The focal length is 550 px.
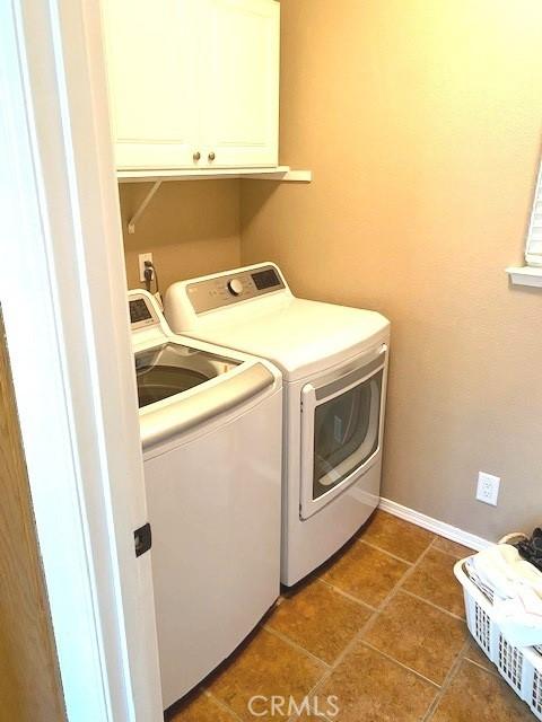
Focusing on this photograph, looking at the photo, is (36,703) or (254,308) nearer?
(36,703)

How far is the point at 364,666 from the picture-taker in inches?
68.2

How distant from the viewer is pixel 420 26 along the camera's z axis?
6.16 feet

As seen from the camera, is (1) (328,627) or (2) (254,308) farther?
(2) (254,308)

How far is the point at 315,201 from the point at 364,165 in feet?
0.87

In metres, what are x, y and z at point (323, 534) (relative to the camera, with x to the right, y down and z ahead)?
(0.19, 0.64, 2.04)

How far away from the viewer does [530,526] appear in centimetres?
207

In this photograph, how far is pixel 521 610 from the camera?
5.10 ft

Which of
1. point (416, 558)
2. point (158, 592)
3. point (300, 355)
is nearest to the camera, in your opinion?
point (158, 592)

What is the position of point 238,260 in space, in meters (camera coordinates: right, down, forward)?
(-0.15, -0.49, 2.66)

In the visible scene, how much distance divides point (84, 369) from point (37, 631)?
0.46 metres

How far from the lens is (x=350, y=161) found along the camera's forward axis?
216 centimetres

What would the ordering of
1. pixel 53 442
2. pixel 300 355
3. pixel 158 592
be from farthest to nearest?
pixel 300 355 → pixel 158 592 → pixel 53 442

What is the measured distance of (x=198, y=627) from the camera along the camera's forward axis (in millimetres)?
1557

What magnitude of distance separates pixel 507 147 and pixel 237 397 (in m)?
1.22

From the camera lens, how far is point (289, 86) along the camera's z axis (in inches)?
88.4

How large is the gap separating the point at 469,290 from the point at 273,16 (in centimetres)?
122

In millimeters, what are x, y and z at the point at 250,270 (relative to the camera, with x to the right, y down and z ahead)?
(-87, -380, 2314)

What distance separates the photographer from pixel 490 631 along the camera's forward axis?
1.69 meters

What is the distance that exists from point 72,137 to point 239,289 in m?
1.62

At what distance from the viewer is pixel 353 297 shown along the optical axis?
2.33m

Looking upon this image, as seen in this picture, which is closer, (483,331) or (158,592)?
(158,592)

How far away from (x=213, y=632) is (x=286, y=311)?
1191mm
